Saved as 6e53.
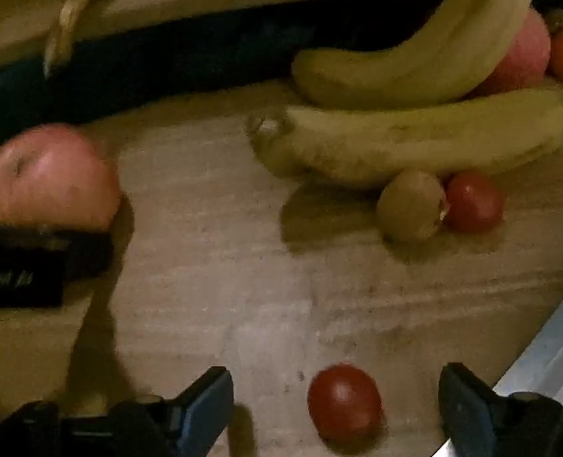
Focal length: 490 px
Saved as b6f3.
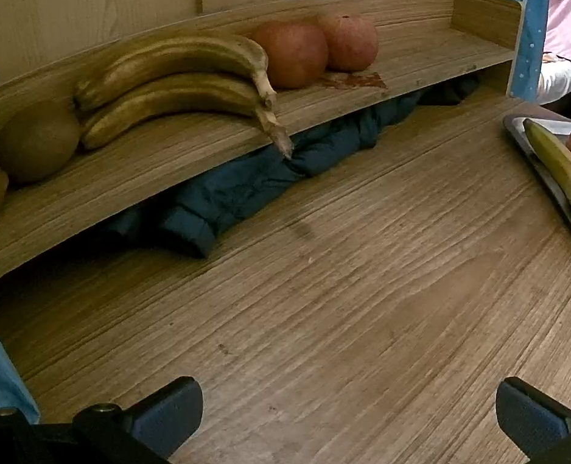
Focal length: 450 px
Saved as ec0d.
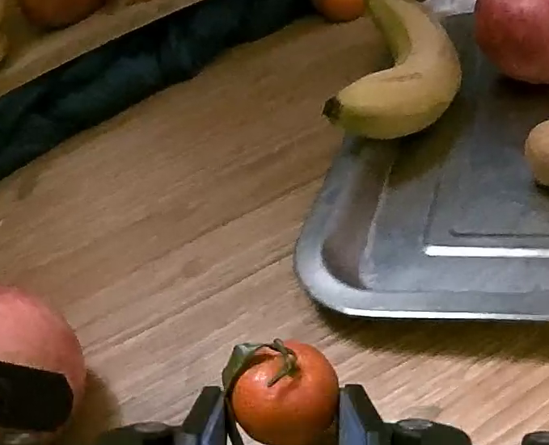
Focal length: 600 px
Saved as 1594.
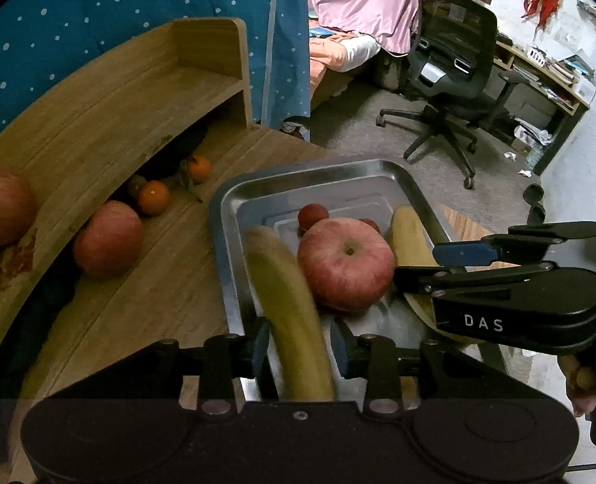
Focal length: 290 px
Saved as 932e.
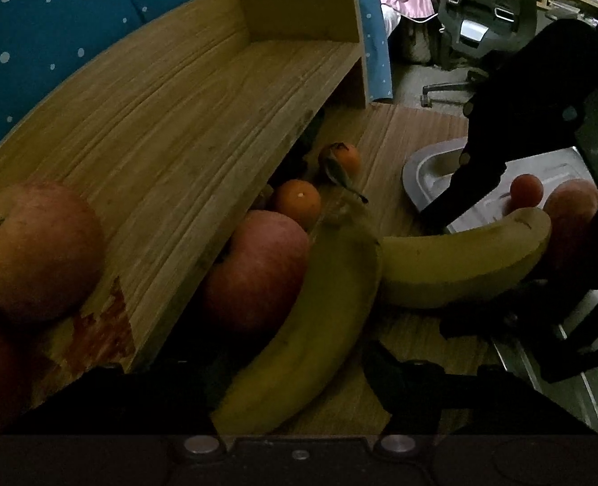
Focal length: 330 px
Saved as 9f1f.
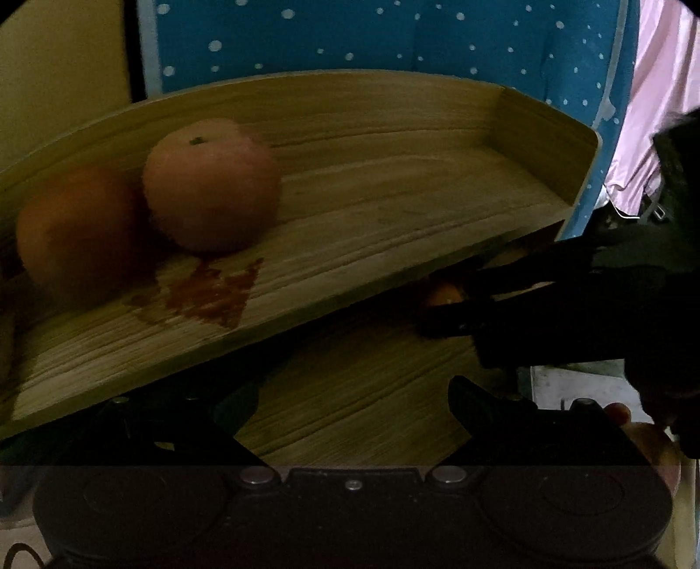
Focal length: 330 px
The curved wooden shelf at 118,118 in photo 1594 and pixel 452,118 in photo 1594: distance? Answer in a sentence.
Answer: The curved wooden shelf at 118,118 in photo 1594 and pixel 452,118 in photo 1594 sit about 1768 mm from each other.
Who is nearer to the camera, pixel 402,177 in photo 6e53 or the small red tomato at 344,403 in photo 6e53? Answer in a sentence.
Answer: Of pixel 402,177 in photo 6e53 and the small red tomato at 344,403 in photo 6e53, nearest the camera position is the small red tomato at 344,403 in photo 6e53.
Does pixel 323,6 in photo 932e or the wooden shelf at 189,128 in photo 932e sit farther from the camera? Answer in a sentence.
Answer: Seen from the camera, of pixel 323,6 in photo 932e and the wooden shelf at 189,128 in photo 932e the further one is pixel 323,6 in photo 932e.
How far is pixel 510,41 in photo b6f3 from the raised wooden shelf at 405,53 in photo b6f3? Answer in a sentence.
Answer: The straight-line distance between pixel 510,41 in photo b6f3 and the raised wooden shelf at 405,53 in photo b6f3 is 180 mm.
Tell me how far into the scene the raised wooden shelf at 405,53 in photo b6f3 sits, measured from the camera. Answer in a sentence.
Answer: From the lens, the raised wooden shelf at 405,53 in photo b6f3 is about 474 mm away.
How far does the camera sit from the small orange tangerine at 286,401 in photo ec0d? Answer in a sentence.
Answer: The distance from the camera to the small orange tangerine at 286,401 in photo ec0d is 132 mm.
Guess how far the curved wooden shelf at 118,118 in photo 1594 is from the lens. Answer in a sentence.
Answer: The picture puts the curved wooden shelf at 118,118 in photo 1594 at a depth of 230 mm.
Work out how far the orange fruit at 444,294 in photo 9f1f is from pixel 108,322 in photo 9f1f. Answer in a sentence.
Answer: The direct distance between the orange fruit at 444,294 in photo 9f1f and pixel 108,322 in photo 9f1f works out to 186 mm.
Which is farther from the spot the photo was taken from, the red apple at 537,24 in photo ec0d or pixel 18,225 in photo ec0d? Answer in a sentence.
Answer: Ranking the red apple at 537,24 in photo ec0d and pixel 18,225 in photo ec0d by depth, the farther comes out as pixel 18,225 in photo ec0d.
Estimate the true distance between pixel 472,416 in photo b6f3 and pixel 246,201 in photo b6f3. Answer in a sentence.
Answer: distance from pixel 472,416 in photo b6f3 to pixel 246,201 in photo b6f3 is roughly 220 mm
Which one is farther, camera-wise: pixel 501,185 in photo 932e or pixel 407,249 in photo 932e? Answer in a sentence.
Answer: As for pixel 501,185 in photo 932e and pixel 407,249 in photo 932e, the farther away is pixel 501,185 in photo 932e.
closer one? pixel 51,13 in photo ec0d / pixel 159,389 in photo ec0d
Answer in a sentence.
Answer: Comparing pixel 51,13 in photo ec0d and pixel 159,389 in photo ec0d, the smaller distance from the camera belongs to pixel 159,389 in photo ec0d.
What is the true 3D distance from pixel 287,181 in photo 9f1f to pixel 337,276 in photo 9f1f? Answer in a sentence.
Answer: The distance separating pixel 287,181 in photo 9f1f and pixel 337,276 in photo 9f1f is roughly 81 mm.
